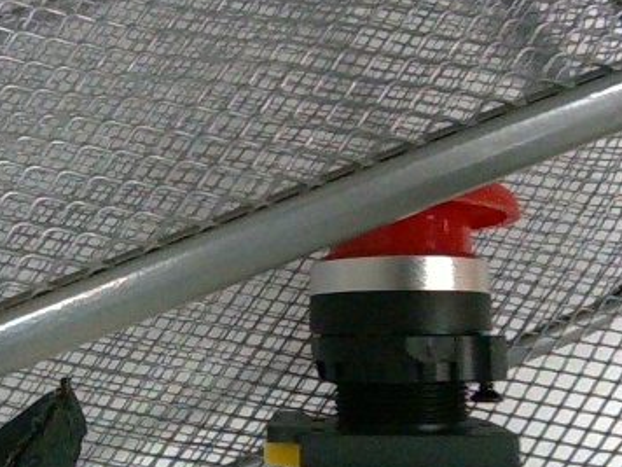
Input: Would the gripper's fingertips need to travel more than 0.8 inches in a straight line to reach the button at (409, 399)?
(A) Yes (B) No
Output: B
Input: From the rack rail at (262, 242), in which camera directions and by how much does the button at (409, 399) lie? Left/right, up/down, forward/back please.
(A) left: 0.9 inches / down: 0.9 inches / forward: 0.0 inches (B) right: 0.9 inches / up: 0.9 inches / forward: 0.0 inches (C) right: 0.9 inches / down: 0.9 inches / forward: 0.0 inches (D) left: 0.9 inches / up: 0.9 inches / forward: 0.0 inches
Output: C
